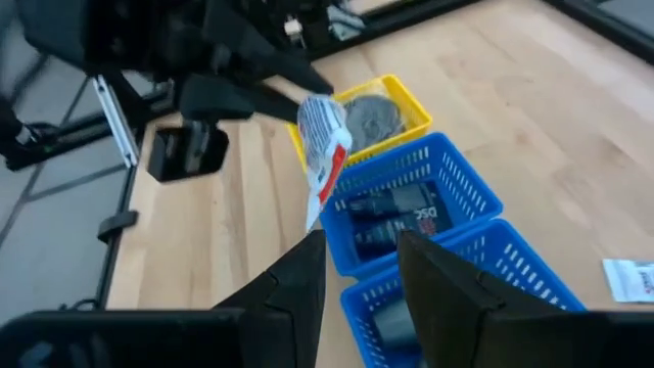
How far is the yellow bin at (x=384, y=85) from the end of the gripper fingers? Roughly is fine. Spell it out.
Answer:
thirty-six centimetres
